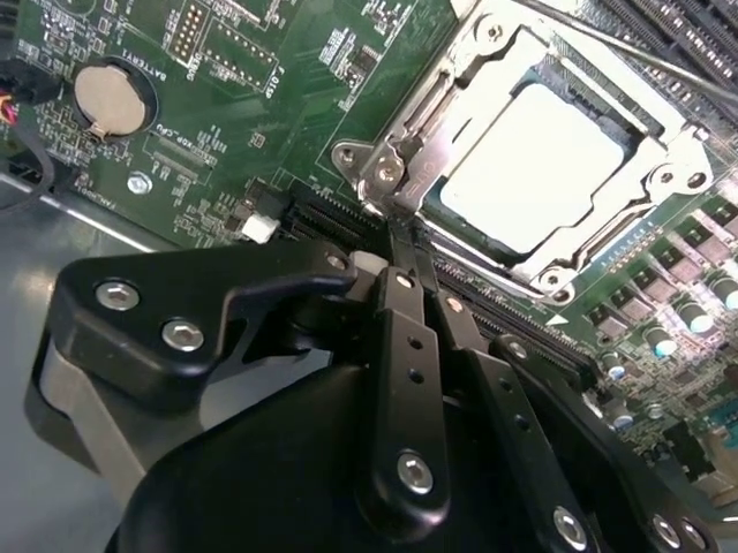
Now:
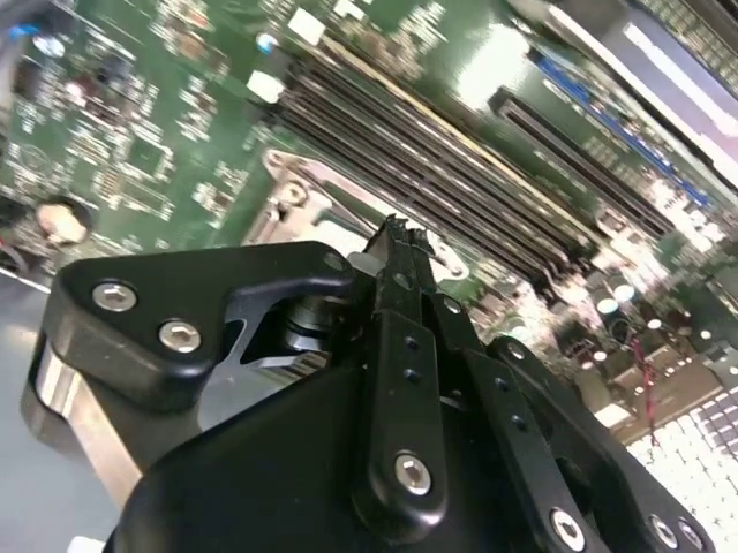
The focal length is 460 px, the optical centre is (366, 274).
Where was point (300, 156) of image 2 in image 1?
out of view
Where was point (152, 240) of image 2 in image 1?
[245, 134]
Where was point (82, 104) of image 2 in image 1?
out of view
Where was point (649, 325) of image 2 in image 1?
out of view
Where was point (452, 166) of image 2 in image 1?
out of view
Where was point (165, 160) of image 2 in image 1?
out of view
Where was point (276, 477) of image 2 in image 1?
on the gripper
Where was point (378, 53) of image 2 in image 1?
out of view
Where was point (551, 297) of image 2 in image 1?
out of view
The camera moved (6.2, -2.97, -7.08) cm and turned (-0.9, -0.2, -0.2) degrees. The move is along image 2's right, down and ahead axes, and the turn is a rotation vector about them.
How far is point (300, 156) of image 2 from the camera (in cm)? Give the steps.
In image 1: out of view, so can't triangulate
Estimated depth: about 18.2 cm
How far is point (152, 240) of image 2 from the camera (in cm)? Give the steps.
In image 1: (245, 134)
Lens distortion: small
Corrected for the turn = (245, 134) rotated by (0.9, 0.2, 0.2) degrees = (247, 126)
Disparity in y = 126 - 240 = -114 px
Pixels from centre = 126 - 274 = -148 px
Depth = (focal length * move down - pixels from centre * move ahead) / disparity = (460 * (-2.97) - (-148) * (-7.08)) / (-114) = (-1366.2 - 1047.84) / (-114) = -2414.04 / (-114) = 21.2 cm
